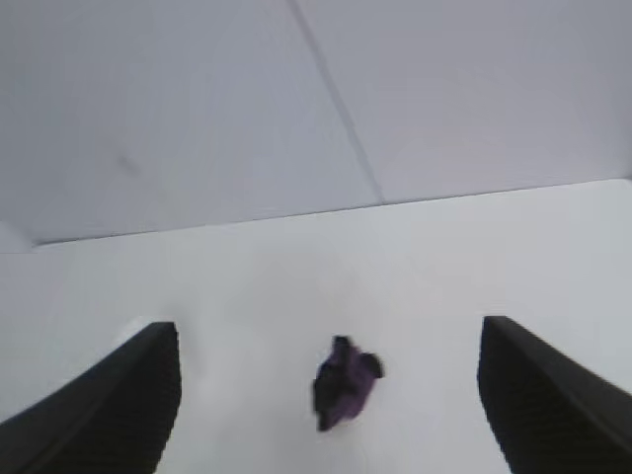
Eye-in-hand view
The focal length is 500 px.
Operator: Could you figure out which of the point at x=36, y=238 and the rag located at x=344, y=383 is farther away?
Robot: The point at x=36, y=238
